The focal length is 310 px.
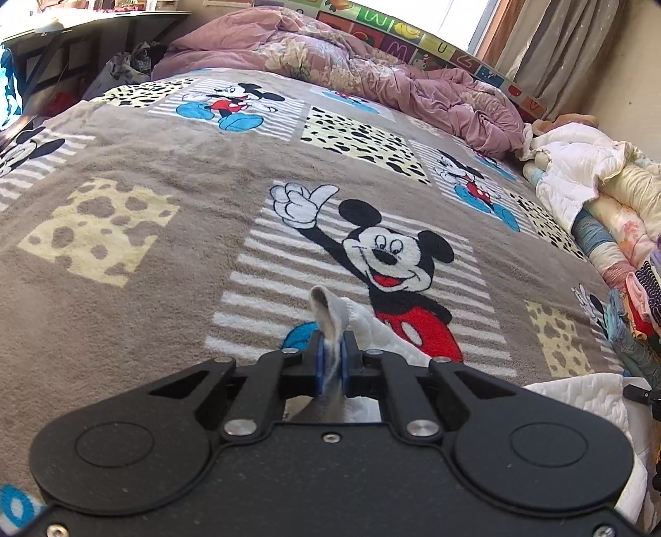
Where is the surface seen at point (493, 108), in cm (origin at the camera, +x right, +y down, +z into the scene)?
(75.8, -74.1, 116.2)

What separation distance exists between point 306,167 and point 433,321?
291 millimetres

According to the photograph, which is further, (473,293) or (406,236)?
(406,236)

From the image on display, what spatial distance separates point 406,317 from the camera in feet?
0.935

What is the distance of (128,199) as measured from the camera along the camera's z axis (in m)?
0.273

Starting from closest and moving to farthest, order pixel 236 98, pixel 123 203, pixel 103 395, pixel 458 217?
pixel 103 395 → pixel 123 203 → pixel 458 217 → pixel 236 98

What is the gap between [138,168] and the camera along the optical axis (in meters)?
0.314

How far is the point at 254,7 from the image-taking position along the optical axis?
104.8 centimetres

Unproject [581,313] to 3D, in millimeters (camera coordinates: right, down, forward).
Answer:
(470, 90, 434)

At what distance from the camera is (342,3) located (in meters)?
1.072

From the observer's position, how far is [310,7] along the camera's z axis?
3.569 feet

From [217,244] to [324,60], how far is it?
3.518 feet

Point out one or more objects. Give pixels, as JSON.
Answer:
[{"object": "grey cuff", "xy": [329, 310]}, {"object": "white quilted garment", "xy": [578, 393]}]

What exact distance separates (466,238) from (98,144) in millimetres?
581

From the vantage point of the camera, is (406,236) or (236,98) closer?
(406,236)

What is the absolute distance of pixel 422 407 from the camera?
6.8 centimetres

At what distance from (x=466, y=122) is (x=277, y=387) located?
4.570 ft

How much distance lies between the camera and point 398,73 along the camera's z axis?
1093mm
